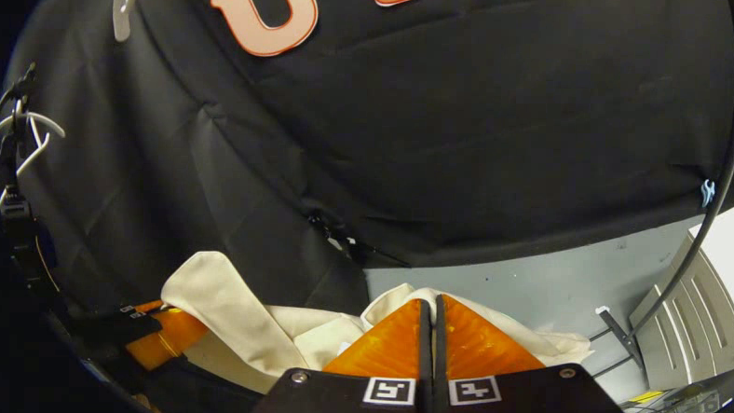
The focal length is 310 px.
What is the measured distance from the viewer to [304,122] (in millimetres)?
856

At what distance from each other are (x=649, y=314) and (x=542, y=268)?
0.532 m

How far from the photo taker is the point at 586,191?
2.611 feet

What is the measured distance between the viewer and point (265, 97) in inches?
32.79

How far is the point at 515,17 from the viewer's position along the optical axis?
1.546 ft

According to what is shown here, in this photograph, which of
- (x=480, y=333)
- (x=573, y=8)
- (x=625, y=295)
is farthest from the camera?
(x=625, y=295)

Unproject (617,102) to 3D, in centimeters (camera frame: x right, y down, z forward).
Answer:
(67.3, -30.2, 54.4)

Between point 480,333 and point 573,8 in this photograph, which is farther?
point 573,8

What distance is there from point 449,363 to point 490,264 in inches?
43.38

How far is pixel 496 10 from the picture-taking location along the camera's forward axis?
47.2 centimetres

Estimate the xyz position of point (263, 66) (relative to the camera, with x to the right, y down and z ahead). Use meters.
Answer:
(-0.318, -0.427, 0.724)

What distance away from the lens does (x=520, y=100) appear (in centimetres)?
62.8

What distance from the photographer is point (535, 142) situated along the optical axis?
0.709 metres

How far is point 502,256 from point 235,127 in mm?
1119

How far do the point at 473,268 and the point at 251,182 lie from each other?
0.896 metres

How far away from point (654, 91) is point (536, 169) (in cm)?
47.6

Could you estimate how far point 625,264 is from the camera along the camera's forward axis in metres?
0.763

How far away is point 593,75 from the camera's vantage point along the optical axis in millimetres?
514

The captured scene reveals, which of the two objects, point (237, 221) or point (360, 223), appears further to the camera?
point (360, 223)

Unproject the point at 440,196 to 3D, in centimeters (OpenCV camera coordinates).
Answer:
(23.6, -3.5, 93.8)

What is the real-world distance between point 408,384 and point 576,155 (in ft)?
2.955

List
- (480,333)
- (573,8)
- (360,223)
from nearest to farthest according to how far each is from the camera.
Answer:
(480,333)
(573,8)
(360,223)

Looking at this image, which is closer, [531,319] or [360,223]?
[531,319]
